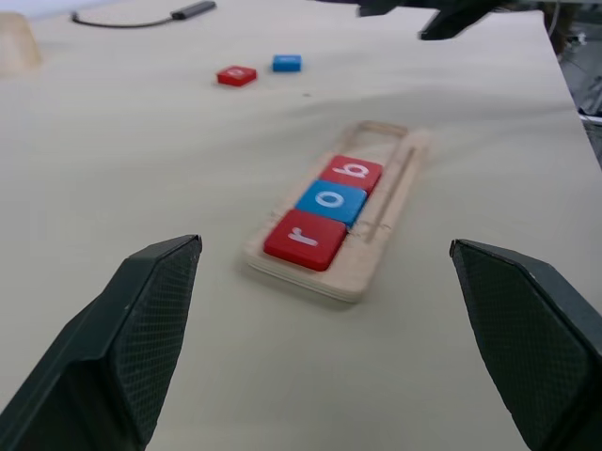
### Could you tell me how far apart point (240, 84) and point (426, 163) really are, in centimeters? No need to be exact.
20 centimeters

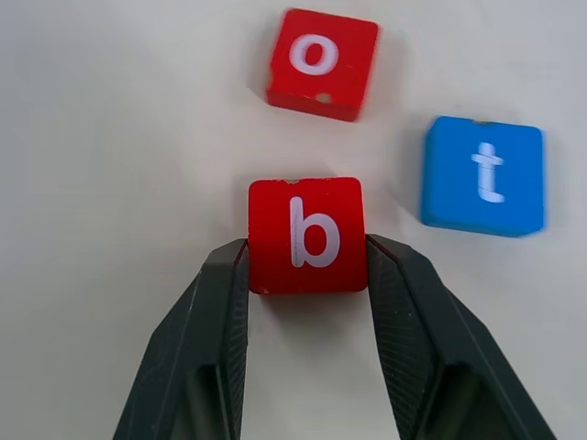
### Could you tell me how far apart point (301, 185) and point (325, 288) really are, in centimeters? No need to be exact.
3 centimeters

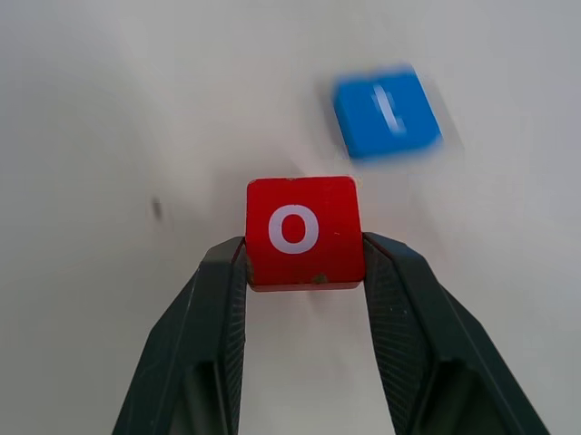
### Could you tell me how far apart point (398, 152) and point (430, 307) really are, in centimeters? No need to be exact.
8 centimeters

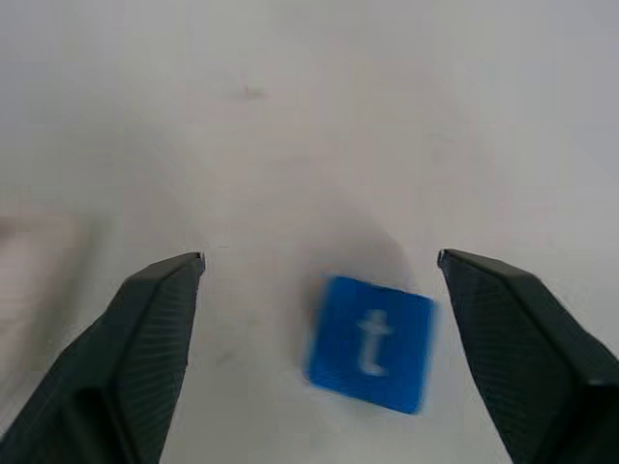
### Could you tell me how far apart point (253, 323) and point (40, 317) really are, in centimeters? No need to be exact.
6 centimeters

